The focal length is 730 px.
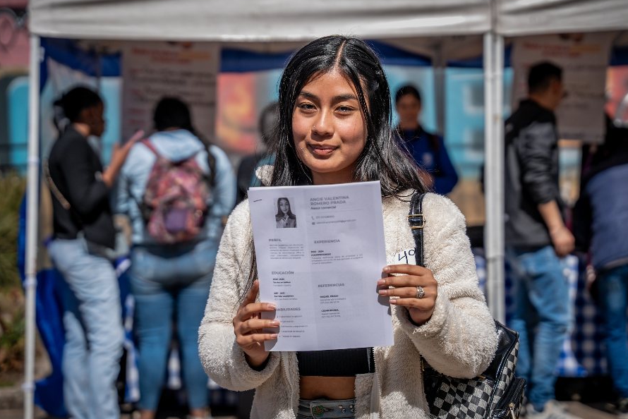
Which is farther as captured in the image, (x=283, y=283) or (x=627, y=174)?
(x=627, y=174)

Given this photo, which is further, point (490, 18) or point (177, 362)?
point (177, 362)

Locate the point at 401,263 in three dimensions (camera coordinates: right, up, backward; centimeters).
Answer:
(20, -12, -163)

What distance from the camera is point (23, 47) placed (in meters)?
13.4

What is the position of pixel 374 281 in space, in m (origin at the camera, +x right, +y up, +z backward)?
(0.13, -0.16, -1.59)

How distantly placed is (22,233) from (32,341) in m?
0.68

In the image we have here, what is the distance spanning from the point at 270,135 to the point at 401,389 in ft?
2.55

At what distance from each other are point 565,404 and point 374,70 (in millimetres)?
4169

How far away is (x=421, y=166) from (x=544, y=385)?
10.4ft

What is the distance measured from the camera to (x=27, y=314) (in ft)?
13.9

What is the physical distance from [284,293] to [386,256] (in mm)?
263

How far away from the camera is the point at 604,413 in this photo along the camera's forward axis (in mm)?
5070

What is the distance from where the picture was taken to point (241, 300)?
73.8 inches

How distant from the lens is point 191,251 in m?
4.55

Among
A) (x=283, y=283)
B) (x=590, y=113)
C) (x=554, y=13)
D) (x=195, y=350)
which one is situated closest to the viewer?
(x=283, y=283)

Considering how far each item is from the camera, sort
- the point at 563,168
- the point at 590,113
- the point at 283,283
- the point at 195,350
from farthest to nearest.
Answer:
the point at 563,168
the point at 590,113
the point at 195,350
the point at 283,283

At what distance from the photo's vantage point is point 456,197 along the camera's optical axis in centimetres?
655

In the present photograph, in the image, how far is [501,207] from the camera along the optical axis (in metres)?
4.15

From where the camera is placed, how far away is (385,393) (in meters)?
1.75

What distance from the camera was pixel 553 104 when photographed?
16.3 ft

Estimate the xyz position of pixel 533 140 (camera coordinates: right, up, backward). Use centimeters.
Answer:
(143, 45, -473)

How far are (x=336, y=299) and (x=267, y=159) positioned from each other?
2.14ft

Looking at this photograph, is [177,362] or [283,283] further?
[177,362]
